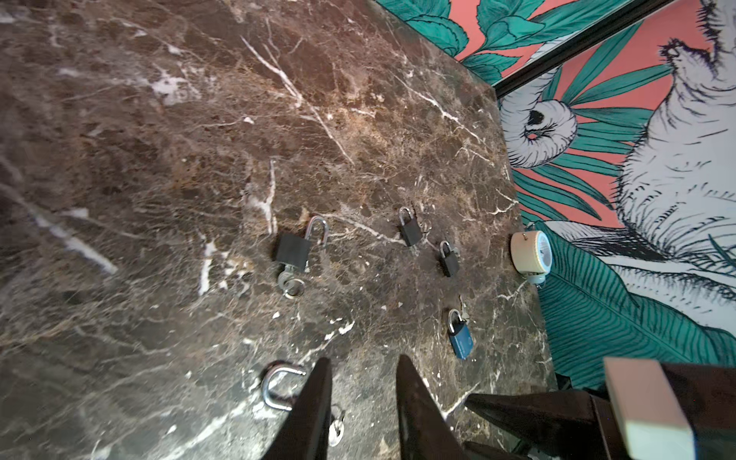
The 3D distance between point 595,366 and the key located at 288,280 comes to 737 mm.
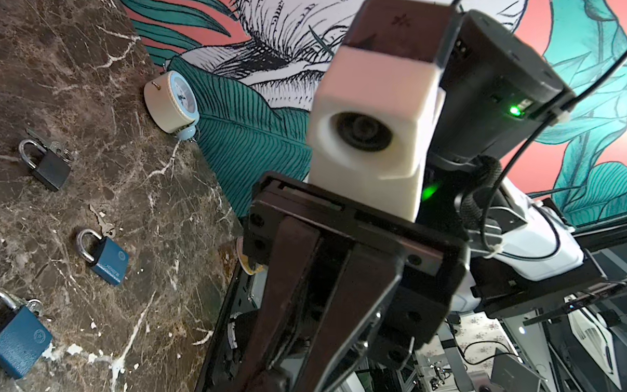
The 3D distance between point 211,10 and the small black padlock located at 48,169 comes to 457 mm.
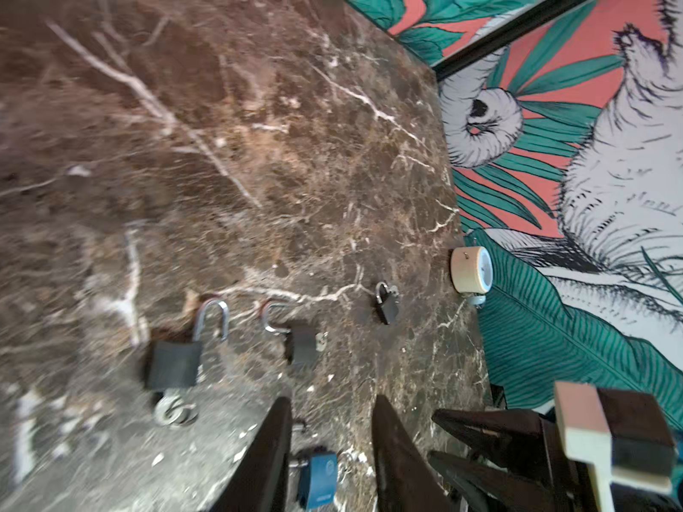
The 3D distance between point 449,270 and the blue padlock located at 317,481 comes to 420 mm.
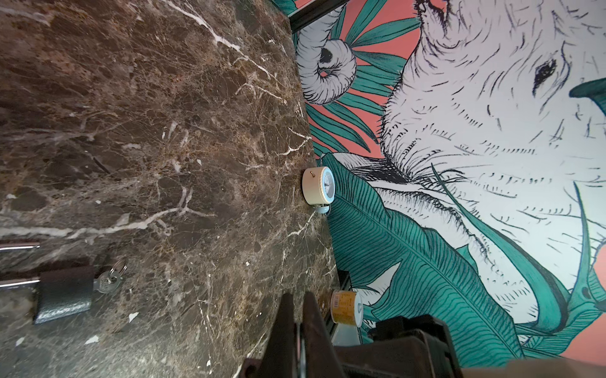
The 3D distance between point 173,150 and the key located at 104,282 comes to 136 mm.
